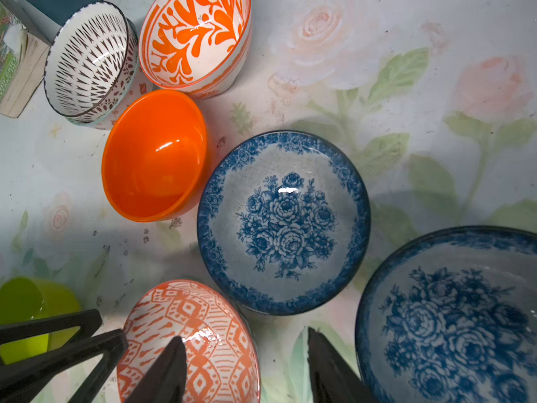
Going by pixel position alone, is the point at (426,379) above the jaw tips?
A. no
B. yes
A.

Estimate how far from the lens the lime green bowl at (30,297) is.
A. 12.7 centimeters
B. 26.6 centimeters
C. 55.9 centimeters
B.

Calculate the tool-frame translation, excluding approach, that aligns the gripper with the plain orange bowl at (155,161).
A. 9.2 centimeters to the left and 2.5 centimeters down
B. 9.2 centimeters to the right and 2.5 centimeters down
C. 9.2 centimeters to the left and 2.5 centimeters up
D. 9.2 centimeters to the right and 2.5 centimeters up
C.

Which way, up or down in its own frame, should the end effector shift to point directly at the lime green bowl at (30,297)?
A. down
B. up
A.

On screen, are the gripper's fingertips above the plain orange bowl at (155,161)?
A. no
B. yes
A.

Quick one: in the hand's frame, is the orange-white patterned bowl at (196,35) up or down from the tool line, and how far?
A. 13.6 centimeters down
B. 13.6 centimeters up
B.

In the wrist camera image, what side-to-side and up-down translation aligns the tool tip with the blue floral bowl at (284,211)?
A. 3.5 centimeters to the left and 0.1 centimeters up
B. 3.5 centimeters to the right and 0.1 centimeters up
B.

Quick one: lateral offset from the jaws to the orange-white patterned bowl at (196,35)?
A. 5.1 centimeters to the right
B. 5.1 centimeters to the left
B.

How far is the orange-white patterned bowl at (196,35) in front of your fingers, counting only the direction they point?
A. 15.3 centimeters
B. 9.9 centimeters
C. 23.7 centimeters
C.

